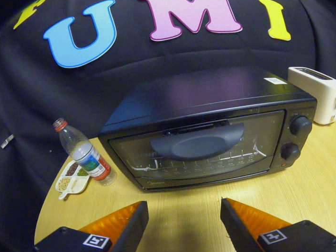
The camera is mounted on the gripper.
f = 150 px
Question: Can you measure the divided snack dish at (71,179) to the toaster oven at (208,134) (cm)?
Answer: Around 43.5 centimetres, point to point.

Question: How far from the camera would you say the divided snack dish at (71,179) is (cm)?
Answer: About 36.8 centimetres from the camera.

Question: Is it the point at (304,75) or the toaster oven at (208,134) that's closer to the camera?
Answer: The toaster oven at (208,134) is nearer the lens.

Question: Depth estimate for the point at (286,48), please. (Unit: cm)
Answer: 47.6 centimetres, roughly.

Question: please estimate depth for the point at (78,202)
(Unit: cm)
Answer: Depth: 28.6 centimetres.

